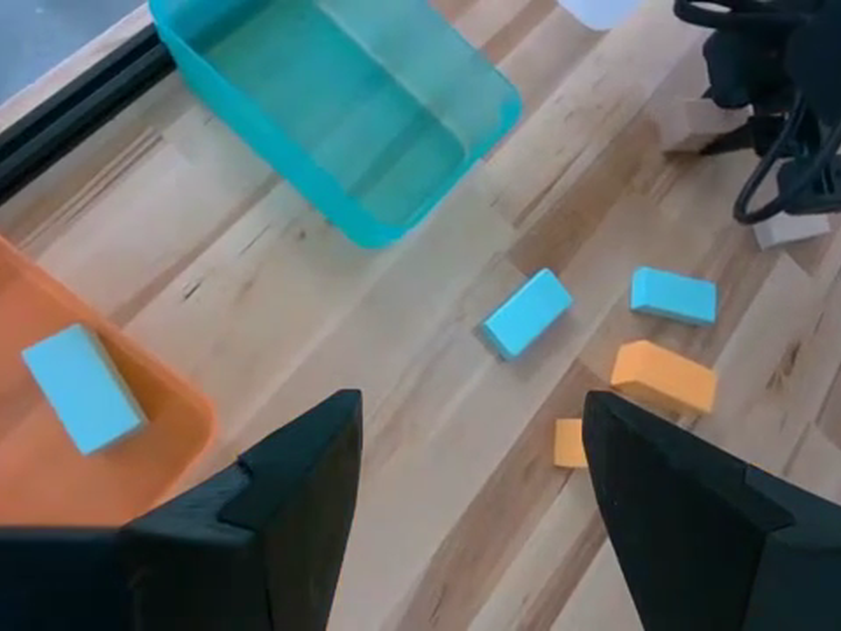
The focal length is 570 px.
Q1. Identify whether the orange cube at x=659, y=377 is left or right of the gripper in the image.
A1. right

Q2. Compute the left/right, up/down and forward/back components of the move to the teal bin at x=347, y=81, in the hand frame.
A2. 6.8 centimetres left / 7.7 centimetres up / 31.7 centimetres forward

Q3. The teal block at x=675, y=297 within 15 centimetres of the fingers' ends?
A3. no

